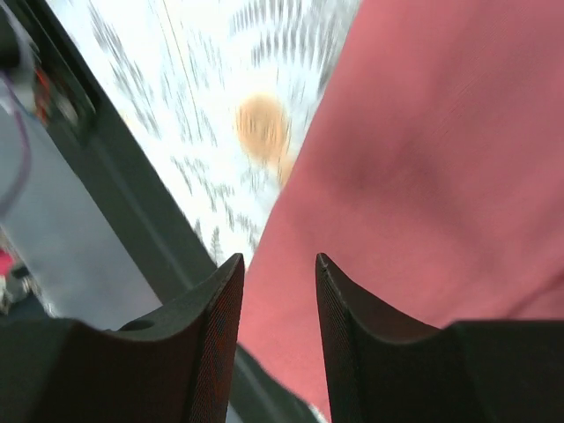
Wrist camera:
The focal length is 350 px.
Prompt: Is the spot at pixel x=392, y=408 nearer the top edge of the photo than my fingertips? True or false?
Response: False.

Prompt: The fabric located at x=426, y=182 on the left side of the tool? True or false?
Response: false

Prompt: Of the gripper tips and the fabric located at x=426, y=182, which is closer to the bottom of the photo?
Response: The gripper tips.

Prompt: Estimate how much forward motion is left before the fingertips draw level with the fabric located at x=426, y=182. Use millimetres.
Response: About 35 mm.

